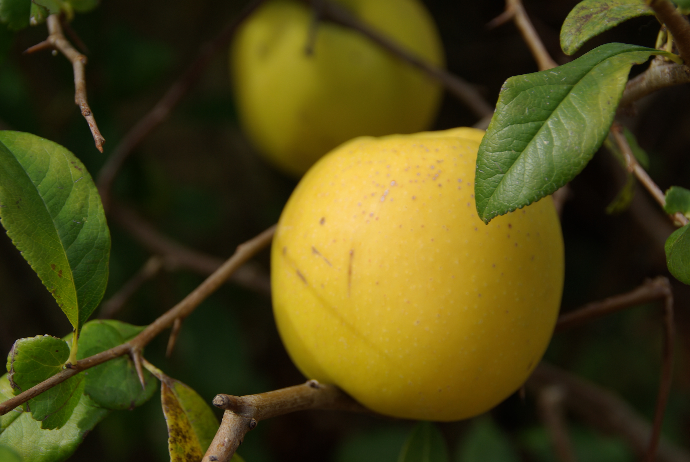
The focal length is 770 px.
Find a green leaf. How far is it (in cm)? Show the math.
Position in the image: (550, 127)
Edge pixels: (477, 213), (628, 45)
Size in the image = sqrt((628 - 477)^2 + (213 - 45)^2) = 226 px
Real size ≈ 4.0 cm
Depth = focal length * real size / size in the image = 770 * 4.0 / 226 = 13.6 cm
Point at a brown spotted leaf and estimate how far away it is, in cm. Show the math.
Position in the image: (185, 419)
Edge pixels: (147, 362), (200, 459)
Size in the image = sqrt((200 - 147)^2 + (459 - 362)^2) = 111 px
Real size ≈ 2.3 cm
Depth = focal length * real size / size in the image = 770 * 2.3 / 111 = 16.0 cm
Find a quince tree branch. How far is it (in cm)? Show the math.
Position in the image: (76, 67)
Edge pixels: (48, 17), (101, 151)
Size in the image = sqrt((101 - 48)^2 + (151 - 17)^2) = 144 px
Real size ≈ 3.0 cm
Depth = focal length * real size / size in the image = 770 * 3.0 / 144 = 16.0 cm
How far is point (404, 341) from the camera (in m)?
0.156
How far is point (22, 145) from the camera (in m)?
0.152
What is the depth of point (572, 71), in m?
0.139
